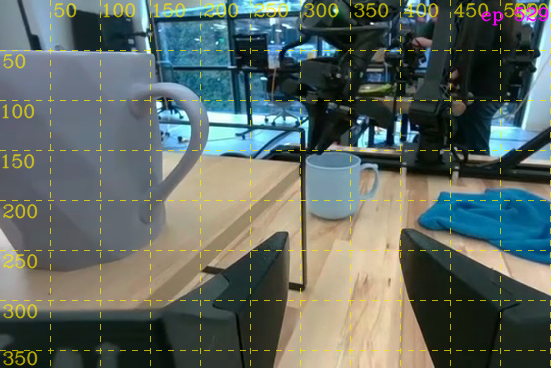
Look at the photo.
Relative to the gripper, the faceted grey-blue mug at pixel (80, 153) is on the left.
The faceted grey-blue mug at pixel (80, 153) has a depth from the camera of 14.1 cm.
